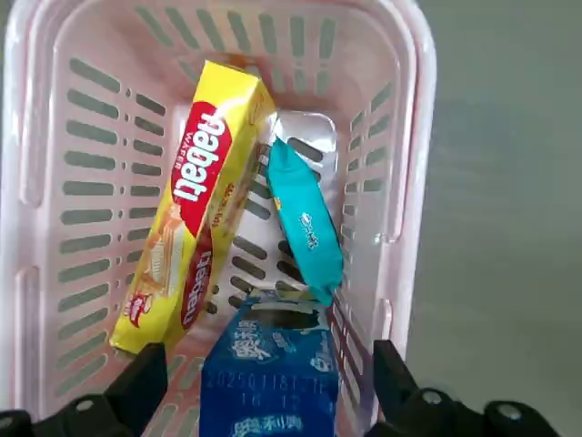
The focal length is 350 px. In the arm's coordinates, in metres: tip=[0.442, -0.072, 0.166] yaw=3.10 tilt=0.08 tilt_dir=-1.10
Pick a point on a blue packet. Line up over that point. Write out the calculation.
Blue packet: at (268, 377)
Where the gripper would land: (290, 272)
Offset right in the image ≈ -0.001 m
Offset up in the image ≈ -0.010 m
Image right, in the arm's axes = (cos(yaw), sin(yaw)) = (cos(3.10), sin(3.10)) = (-0.999, 0.042)
Image up, in the arm's axes = (-sin(yaw), cos(yaw)) = (-0.042, -0.999)
Move = offset right × image right + offset up × image up = -0.001 × (-0.999, 0.042) + (-0.010) × (-0.042, -0.999) = (0.001, 0.010) m
Target = tip + move = (0.442, -0.072) + (0.001, 0.010) = (0.443, -0.062) m
Length of the move = √(0.001² + 0.010²) = 0.010 m
Already lined up (within 0.02 m)? 0.010 < 0.02, so yes
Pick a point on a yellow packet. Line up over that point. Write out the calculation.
Yellow packet: at (195, 205)
Where the gripper would land: (290, 272)
Offset right in the image ≈ -0.055 m
Offset up in the image ≈ 0.061 m
Image right, in the arm's axes = (cos(yaw), sin(yaw)) = (cos(3.10), sin(3.10)) = (-0.999, 0.042)
Image up, in the arm's axes = (-sin(yaw), cos(yaw)) = (-0.042, -0.999)
Move = offset right × image right + offset up × image up = -0.055 × (-0.999, 0.042) + 0.061 × (-0.042, -0.999) = (0.052, -0.063) m
Target = tip + move = (0.442, -0.072) + (0.052, -0.063) = (0.494, -0.135) m
Length of the move = √(0.052² + (-0.063)²) = 0.082 m
Already lined up (within 0.02 m)? 0.082 ≥ 0.02, so no
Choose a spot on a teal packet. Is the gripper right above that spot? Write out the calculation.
Teal packet: at (305, 223)
Where the gripper would land: (290, 272)
Offset right in the image ≈ 0.014 m
Offset up in the image ≈ 0.046 m
Image right, in the arm's axes = (cos(yaw), sin(yaw)) = (cos(3.10), sin(3.10)) = (-0.999, 0.042)
Image up, in the arm's axes = (-sin(yaw), cos(yaw)) = (-0.042, -0.999)
Move = offset right × image right + offset up × image up = 0.014 × (-0.999, 0.042) + 0.046 × (-0.042, -0.999) = (-0.016, -0.045) m
Target = tip + move = (0.442, -0.072) + (-0.016, -0.045) = (0.426, -0.117) m
Length of the move = √((-0.016)² + (-0.045)²) = 0.048 m
Lined up (within 0.02 m)? 0.048 ≥ 0.02, so no
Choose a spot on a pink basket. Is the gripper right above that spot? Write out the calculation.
Pink basket: at (414, 137)
Where the gripper would land: (290, 272)
Offset right in the image ≈ 0.064 m
Offset up in the image ≈ 0.091 m
Image right, in the arm's axes = (cos(yaw), sin(yaw)) = (cos(3.10), sin(3.10)) = (-0.999, 0.042)
Image up, in the arm's axes = (-sin(yaw), cos(yaw)) = (-0.042, -0.999)
Move = offset right × image right + offset up × image up = 0.064 × (-0.999, 0.042) + 0.091 × (-0.042, -0.999) = (-0.068, -0.088) m
Target = tip + move = (0.442, -0.072) + (-0.068, -0.088) = (0.374, -0.160) m
Length of the move = √((-0.068)² + (-0.088)²) = 0.111 m
Lined up (within 0.02 m)? 0.111 ≥ 0.02, so no
